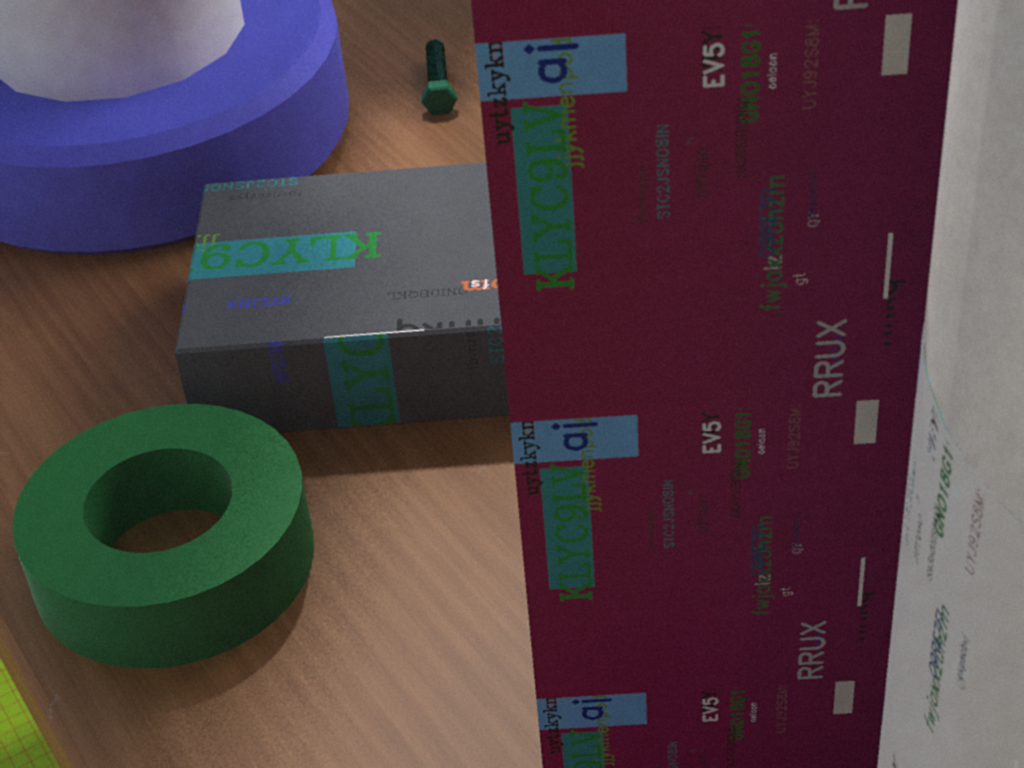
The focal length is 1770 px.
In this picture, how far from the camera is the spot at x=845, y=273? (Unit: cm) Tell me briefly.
Looks like 23.4 cm.
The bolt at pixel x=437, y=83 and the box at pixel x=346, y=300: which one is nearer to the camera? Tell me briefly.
the box
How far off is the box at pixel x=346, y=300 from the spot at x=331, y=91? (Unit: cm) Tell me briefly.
It's about 10.8 cm.
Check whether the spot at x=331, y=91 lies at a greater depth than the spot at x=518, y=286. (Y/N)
Y
